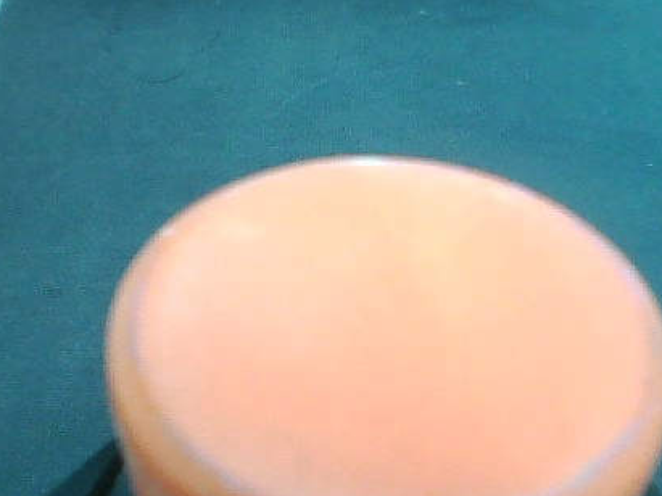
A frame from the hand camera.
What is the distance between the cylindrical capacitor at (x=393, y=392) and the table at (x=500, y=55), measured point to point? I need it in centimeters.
67.4 cm
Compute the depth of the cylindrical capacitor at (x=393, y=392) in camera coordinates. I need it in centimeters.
7.3 cm
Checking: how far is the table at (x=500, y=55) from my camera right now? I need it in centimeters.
70.5 cm
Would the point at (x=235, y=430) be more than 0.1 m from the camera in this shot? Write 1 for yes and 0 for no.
0
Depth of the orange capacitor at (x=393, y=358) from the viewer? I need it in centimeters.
7.6 cm
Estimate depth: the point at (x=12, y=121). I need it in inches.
26.0 in
